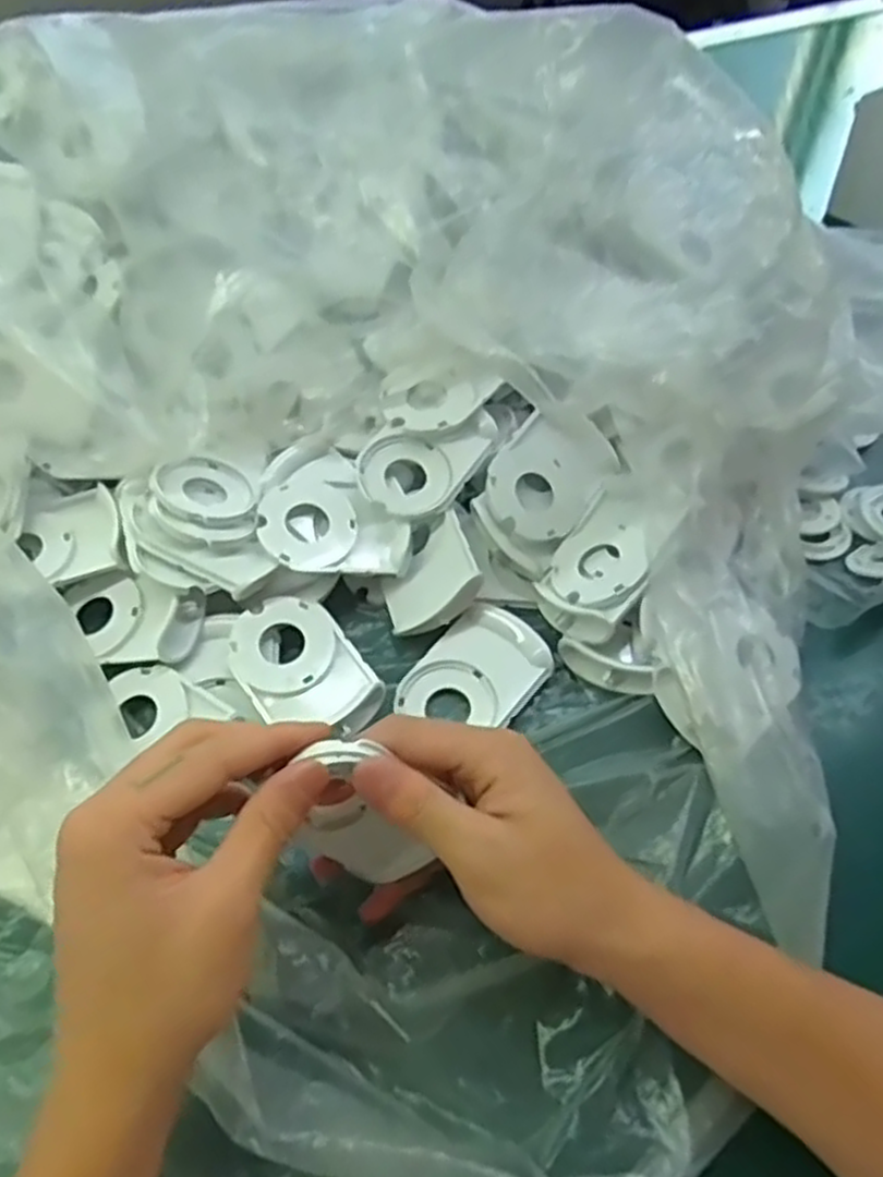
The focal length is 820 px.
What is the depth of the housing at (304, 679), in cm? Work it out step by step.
Opposite edges: (261, 607), (358, 731)
True size ≈ 8.0 cm
Size in the image = √((358 − 261)² + (731 − 607)²) = 157 px
Depth = focal length × true size / size in the image = 820 × 8.0 / 157 = 41.8 cm
